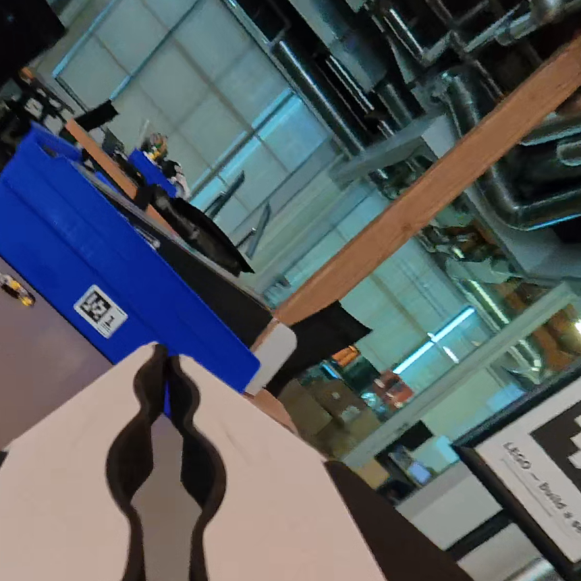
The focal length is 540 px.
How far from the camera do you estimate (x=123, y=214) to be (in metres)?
0.510

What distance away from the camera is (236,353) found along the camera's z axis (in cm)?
49.2

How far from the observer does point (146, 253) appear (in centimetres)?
46.9

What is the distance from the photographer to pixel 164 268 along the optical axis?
18.61 inches

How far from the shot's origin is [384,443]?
162.22 inches

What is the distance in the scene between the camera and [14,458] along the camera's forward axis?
8.2cm

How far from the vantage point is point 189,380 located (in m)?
0.116
